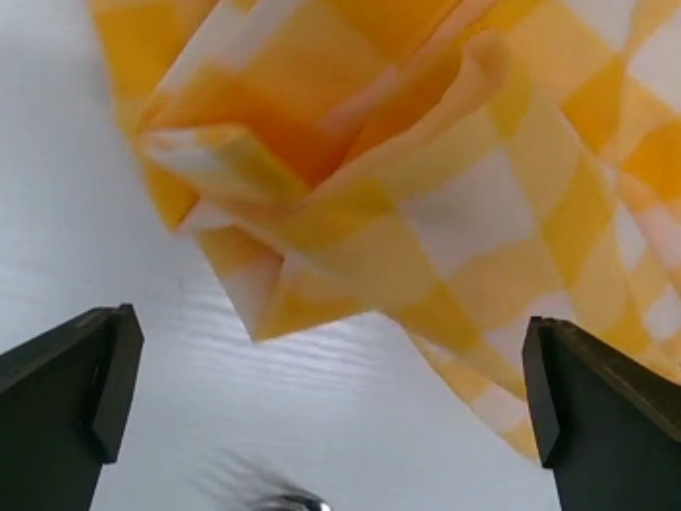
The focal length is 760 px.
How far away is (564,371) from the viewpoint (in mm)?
129

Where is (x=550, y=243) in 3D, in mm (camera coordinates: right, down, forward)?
(49, -3, 177)

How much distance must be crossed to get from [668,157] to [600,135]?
0.039m

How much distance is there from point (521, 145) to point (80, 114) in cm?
13.8

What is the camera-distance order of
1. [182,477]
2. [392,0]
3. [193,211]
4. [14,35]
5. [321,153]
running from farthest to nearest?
[182,477] → [193,211] → [14,35] → [321,153] → [392,0]

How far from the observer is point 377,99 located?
0.178m

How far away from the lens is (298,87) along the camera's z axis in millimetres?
176

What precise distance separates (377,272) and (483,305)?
2.8cm

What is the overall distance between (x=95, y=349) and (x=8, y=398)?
34mm

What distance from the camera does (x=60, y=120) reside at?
0.228 m

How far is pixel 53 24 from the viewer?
217 mm

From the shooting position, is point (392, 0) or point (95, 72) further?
point (95, 72)

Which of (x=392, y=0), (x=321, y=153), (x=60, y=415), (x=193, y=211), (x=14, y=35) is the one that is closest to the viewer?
(x=60, y=415)

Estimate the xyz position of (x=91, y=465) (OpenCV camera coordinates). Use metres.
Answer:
(-0.045, 0.038, 0.137)

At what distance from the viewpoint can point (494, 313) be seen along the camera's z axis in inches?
7.35

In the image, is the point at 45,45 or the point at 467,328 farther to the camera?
the point at 45,45

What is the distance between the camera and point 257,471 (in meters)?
0.316

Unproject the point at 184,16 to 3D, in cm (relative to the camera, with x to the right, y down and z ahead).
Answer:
(-4.4, -6.7, 21.2)

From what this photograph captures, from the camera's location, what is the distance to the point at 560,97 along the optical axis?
0.595 feet

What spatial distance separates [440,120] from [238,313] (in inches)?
5.76

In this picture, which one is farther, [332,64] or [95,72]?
[95,72]

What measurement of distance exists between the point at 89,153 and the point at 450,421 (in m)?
0.196

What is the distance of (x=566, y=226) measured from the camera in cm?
17.8
